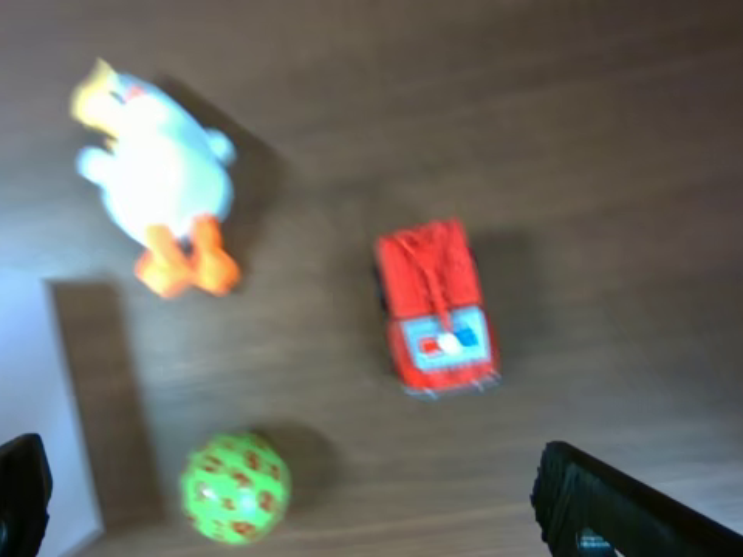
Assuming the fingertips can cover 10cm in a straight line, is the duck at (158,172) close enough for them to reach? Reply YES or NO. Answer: NO
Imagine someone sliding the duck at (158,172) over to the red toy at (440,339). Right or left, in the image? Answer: right
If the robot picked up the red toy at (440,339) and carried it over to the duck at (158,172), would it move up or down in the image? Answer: up
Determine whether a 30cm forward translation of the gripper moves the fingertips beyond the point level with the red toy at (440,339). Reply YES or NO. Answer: YES
